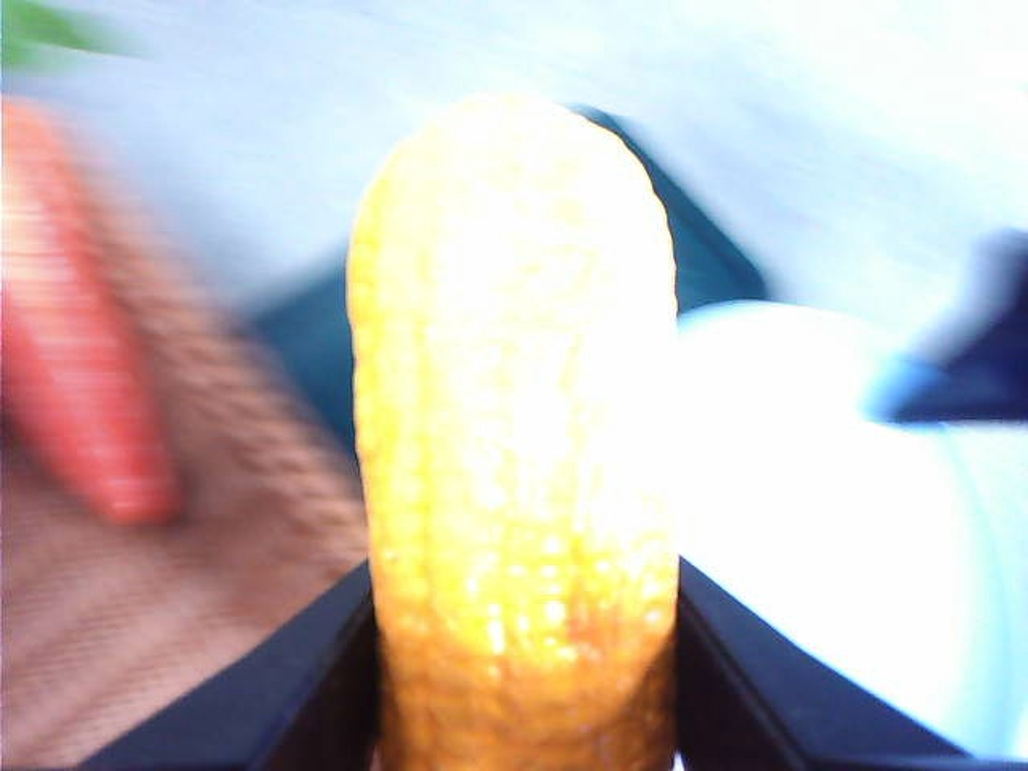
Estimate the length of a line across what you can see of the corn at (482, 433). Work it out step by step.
Real span ≈ 3.8 cm
Opposite edges: (358, 434), (666, 433)
Span in the image = sqrt((666 - 358)^2 + (434 - 433)^2) = 308 px
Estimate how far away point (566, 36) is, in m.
0.446
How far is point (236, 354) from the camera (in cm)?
24.2
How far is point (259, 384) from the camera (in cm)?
23.9
